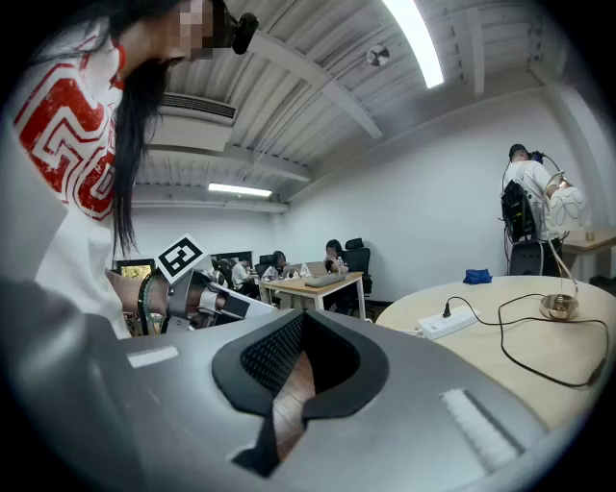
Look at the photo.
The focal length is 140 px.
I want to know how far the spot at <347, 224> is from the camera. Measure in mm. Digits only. 2342
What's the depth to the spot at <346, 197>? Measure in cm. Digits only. 233.9
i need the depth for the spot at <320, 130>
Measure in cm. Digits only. 184.9
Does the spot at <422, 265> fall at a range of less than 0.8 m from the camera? no
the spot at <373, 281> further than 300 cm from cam no
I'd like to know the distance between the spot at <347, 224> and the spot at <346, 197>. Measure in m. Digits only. 0.459
